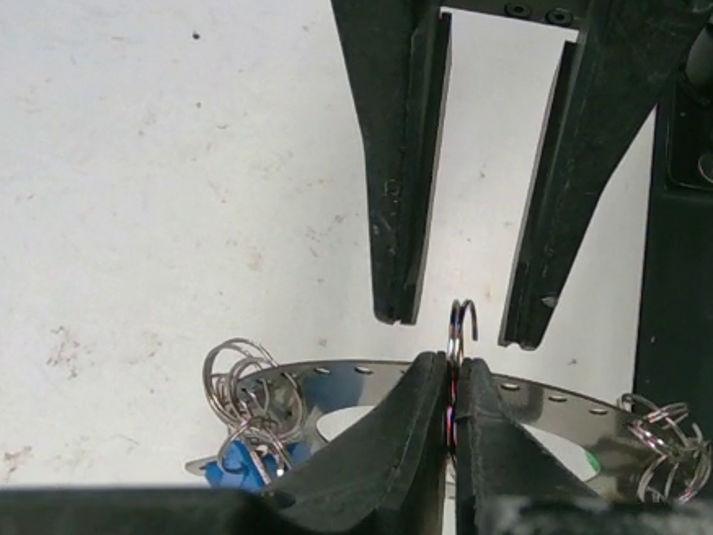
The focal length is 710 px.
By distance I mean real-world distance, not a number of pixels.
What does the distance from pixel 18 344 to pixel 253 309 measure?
0.480ft

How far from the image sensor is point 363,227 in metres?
0.49

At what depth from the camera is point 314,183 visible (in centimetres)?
51.1

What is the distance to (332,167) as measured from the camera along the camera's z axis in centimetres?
51.5

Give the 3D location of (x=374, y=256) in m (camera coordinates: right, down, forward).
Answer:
(0.004, -0.002, 0.143)

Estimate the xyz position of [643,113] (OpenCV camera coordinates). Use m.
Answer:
(0.049, -0.027, 0.116)

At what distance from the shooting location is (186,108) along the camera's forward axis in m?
0.56

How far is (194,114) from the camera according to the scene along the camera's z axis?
1.818ft

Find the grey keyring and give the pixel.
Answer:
[340,372]

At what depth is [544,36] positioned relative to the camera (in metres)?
0.55

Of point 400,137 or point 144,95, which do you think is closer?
point 400,137

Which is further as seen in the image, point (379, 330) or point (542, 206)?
point (379, 330)

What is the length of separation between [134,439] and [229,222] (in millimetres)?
153

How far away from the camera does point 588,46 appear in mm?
114

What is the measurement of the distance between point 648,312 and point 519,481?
1.270 feet

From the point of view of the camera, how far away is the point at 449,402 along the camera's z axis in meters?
0.13

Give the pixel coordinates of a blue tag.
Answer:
(235, 464)

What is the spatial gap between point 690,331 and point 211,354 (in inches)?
11.82

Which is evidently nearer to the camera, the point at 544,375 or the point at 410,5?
the point at 410,5
